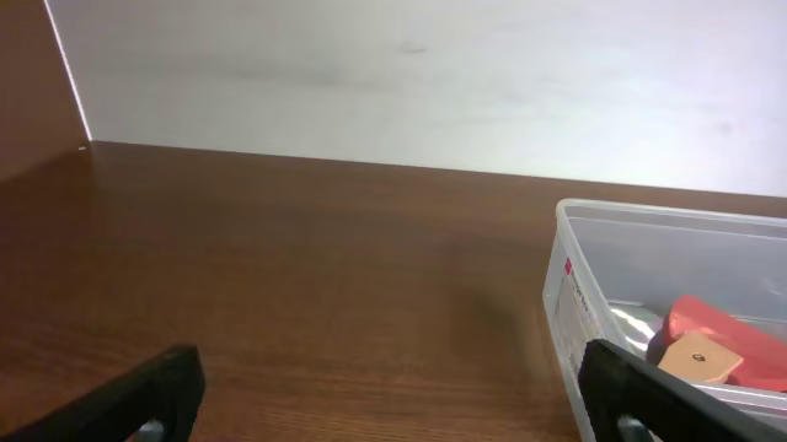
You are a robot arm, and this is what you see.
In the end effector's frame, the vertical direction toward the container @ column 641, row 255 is down.
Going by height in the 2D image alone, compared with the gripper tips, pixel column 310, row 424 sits lower.
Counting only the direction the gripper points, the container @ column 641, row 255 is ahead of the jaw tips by 8.9 in.
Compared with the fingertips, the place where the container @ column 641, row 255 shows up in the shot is higher.
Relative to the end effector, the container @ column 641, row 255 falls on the right.
